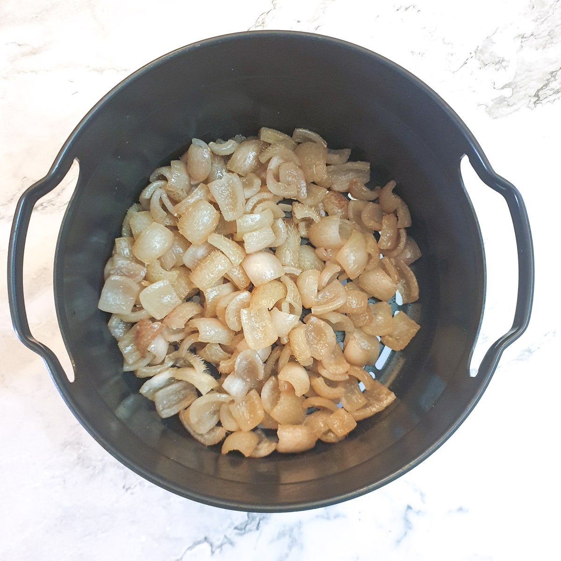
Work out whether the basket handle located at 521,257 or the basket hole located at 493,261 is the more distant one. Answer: basket hole
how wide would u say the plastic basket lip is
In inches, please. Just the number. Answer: 8
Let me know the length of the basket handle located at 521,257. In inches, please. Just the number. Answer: 4
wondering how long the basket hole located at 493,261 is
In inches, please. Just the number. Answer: 4
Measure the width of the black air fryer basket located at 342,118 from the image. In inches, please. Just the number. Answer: 9
